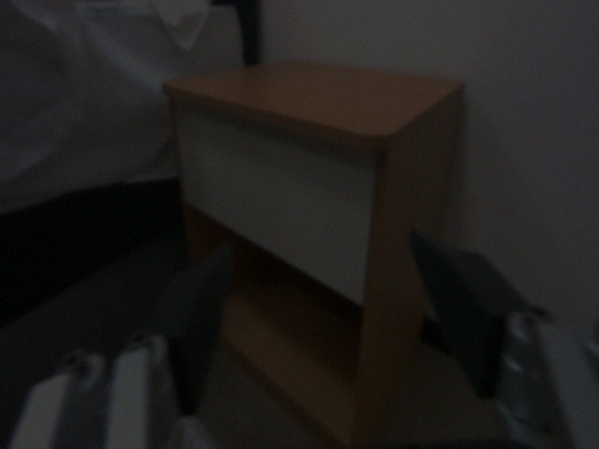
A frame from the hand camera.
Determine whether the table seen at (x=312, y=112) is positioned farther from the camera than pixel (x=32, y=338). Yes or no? No.
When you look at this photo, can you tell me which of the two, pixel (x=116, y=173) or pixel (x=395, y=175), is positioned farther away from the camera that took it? It would be pixel (x=116, y=173).
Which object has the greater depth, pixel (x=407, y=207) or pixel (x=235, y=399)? It's pixel (x=235, y=399).
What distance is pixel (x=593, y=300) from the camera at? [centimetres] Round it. Looks like 55 centimeters.
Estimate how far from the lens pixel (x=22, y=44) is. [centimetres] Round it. 34 centimeters, roughly.
